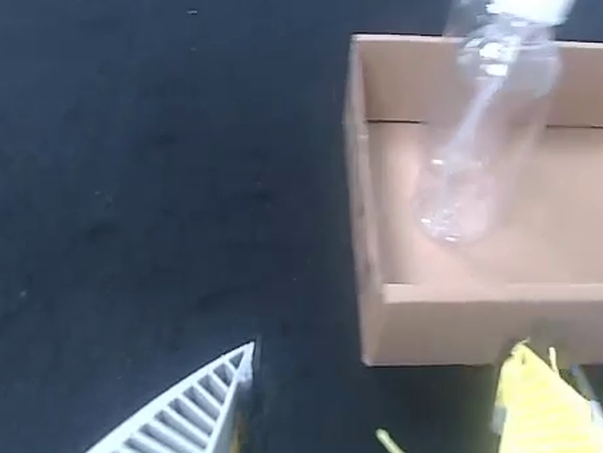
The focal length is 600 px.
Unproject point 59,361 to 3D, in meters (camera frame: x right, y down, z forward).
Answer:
(-0.094, 0.053, 0.238)

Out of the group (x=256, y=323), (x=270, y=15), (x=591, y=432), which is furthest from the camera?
(x=270, y=15)

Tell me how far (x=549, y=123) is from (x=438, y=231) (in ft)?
0.337

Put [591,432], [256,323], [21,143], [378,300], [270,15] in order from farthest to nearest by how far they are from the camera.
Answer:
[270,15]
[21,143]
[256,323]
[378,300]
[591,432]

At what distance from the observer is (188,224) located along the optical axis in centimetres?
28.2

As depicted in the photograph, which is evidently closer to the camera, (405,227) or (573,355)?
(573,355)

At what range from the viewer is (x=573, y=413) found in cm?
9.7

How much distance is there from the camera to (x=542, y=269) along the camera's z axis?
0.277 m

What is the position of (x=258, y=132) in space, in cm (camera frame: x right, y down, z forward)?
(-2.2, -5.0, 32.1)

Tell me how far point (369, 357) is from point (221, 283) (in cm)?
7.2

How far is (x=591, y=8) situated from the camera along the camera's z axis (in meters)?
0.404

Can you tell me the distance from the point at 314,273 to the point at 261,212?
0.042 m

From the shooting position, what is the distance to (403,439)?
22.7 cm

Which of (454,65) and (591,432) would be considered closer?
(591,432)

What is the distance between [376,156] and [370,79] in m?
0.040

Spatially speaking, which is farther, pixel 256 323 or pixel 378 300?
pixel 256 323

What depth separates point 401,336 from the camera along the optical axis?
22.0cm

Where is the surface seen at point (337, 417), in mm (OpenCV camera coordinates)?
(14, 74, 231)

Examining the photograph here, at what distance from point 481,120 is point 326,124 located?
0.112 m

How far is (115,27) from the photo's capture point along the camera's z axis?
1.211 feet

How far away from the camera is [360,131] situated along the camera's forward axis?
0.263 meters

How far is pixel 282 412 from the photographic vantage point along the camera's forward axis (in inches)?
9.09

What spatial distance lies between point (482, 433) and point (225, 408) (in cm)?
15.5
